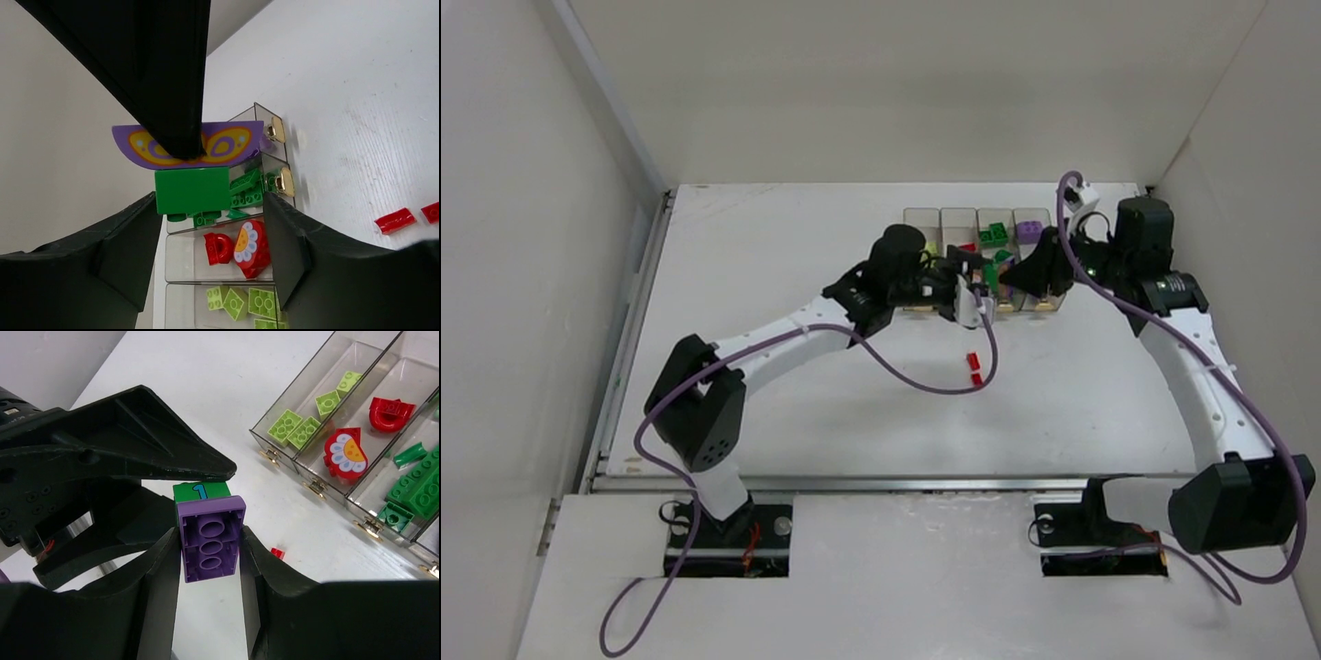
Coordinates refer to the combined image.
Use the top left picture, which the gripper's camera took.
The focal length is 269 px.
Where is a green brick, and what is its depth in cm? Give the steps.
Pixel: (192, 193)
Endpoints: (155, 194), (230, 189)
Apparent size = √((230 - 155)² + (194 - 189)²) = 75 px
Physical size ≈ 3.1 cm
Depth = focal length · physical size / apparent size = 269 · 3.1 / 75 = 11.1 cm
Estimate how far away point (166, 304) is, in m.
0.434
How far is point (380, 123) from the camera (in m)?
0.316
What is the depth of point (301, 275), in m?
0.078
